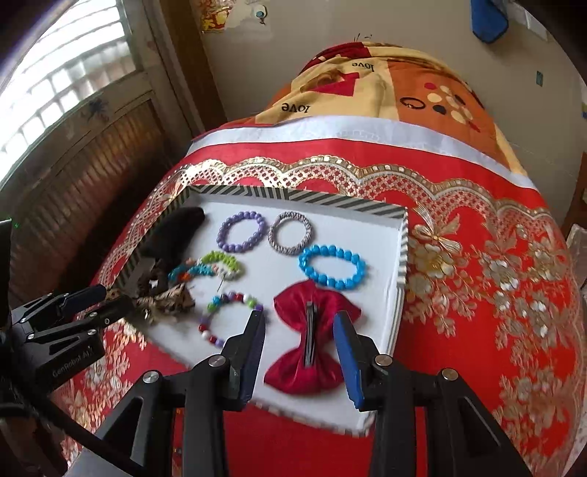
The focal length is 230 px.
Prompt: Which one is closer to the lens, the spot at (377, 78) or the spot at (349, 266), in this image?
Response: Of the spot at (377, 78) and the spot at (349, 266), the shallower in depth is the spot at (349, 266).

Prompt: Kindly provide the distance between the spot at (396, 379) and the spot at (434, 254). Give it in cm. Roughly is fine.
Response: Measured in 3D, the distance from the spot at (396, 379) to the spot at (434, 254) is 21 centimetres.

Prompt: From where the camera stands, is the spot at (434, 254) or the spot at (234, 75) closer?
Response: Comparing the spot at (434, 254) with the spot at (234, 75), the nearer to the camera is the spot at (434, 254).

Prompt: Let me know whether the spot at (126, 250) is farther from the camera than 80 centimetres. Reply YES or NO.
Response: NO.

